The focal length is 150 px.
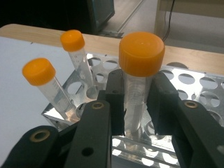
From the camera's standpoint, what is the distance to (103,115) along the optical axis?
0.07 m

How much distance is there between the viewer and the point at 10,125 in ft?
0.77

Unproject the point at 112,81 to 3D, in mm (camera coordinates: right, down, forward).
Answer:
(0, -2, 86)

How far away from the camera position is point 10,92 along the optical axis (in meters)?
0.28

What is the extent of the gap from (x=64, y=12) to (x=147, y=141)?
1.35 m

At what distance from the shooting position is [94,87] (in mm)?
170

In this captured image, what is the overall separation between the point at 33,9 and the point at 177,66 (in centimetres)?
137.8

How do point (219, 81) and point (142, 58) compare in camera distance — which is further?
point (219, 81)

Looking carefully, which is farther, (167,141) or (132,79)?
(167,141)

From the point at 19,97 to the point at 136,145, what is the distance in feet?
0.77

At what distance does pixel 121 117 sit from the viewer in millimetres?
78

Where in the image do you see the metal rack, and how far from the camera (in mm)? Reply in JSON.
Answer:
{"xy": [221, 94], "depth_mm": 146}

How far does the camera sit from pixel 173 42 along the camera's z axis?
154.4 centimetres

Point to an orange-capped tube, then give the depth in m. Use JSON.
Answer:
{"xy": [137, 81], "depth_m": 0.074}

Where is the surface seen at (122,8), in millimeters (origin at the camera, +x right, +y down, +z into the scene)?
(165, -1125, 2240)

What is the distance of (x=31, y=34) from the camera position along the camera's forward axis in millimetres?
466

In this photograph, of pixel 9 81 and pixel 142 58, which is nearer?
pixel 142 58

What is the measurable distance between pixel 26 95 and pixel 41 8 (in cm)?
127.7

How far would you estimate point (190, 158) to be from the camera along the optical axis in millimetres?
62
